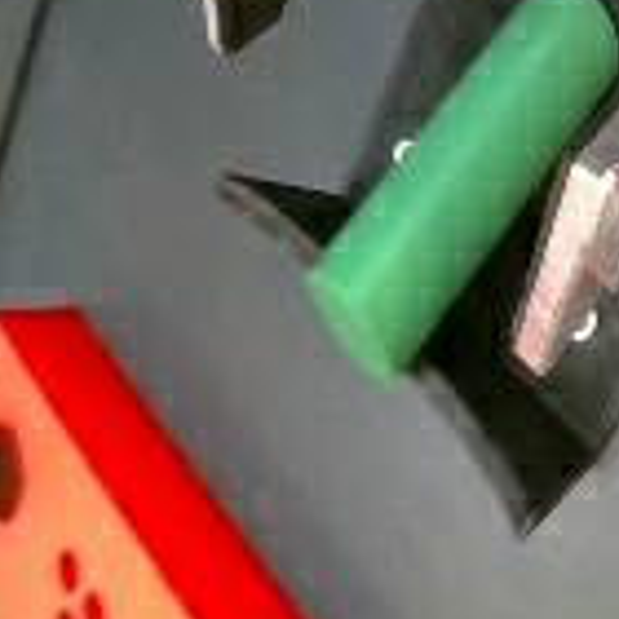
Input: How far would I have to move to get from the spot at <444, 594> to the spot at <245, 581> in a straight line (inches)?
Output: roughly 3.4 in
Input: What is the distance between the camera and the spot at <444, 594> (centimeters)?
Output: roughly 25.9 cm
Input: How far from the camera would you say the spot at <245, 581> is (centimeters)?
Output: roughly 29.5 cm
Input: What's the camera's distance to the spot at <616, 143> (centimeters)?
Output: roughly 10.6 cm
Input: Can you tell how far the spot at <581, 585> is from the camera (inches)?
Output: roughly 9.1 in
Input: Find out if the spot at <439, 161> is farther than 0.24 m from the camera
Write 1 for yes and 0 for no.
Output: 0
